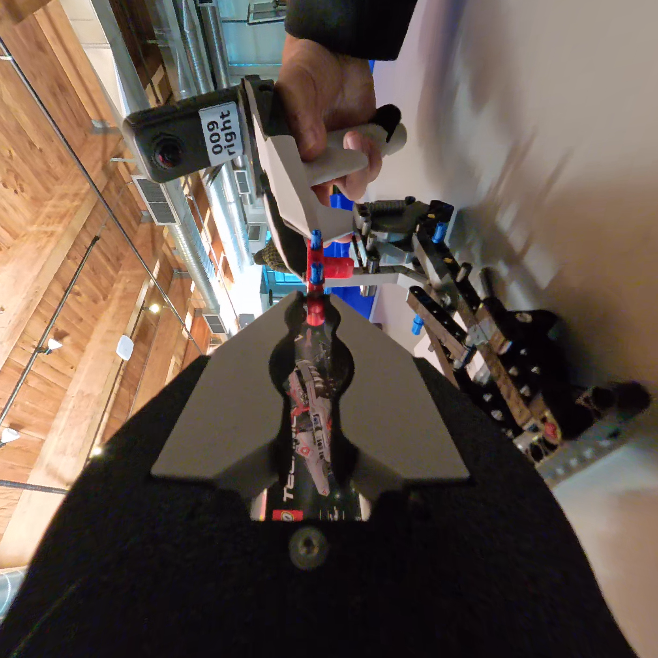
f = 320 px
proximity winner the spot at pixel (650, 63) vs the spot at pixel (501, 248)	The spot at pixel (650, 63)
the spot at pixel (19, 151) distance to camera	2.65 m
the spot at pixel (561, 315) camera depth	0.12 m
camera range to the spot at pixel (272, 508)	0.31 m
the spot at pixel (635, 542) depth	0.09 m
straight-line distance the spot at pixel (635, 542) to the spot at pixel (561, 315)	0.07 m
